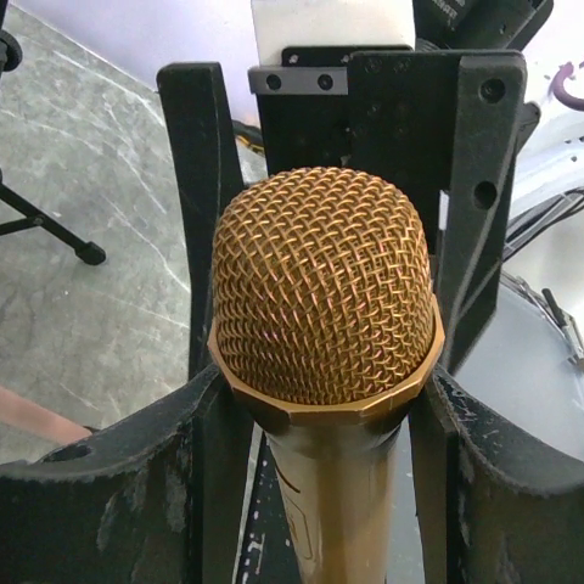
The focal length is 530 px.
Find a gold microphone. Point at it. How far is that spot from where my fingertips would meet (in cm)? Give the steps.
Where the fingertips would meet: pixel (334, 357), depth ≈ 14.9 cm
Gold microphone: pixel (326, 331), depth ≈ 9.2 cm
Ahead = object depth − fingertip depth = 9.2 − 14.9 = -5.7 cm
Right of the fingertips ≈ 0.1 cm
Down from the fingertips ≈ -1.1 cm
Distance = √(ahead² + right² + down²) = √((-5.7)² + 0.1² + (-1.1)²) = 5.8 cm
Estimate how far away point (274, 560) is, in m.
0.36
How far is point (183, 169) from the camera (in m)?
0.19
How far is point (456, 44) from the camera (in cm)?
23.6
